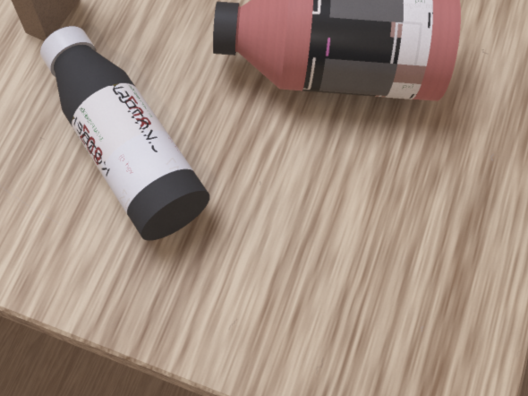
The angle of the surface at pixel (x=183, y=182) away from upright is 60 degrees.
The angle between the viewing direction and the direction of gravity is 23 degrees.
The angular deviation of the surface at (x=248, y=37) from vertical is 31 degrees.
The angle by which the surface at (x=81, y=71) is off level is 19 degrees.
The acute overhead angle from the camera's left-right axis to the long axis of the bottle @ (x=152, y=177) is 56 degrees.
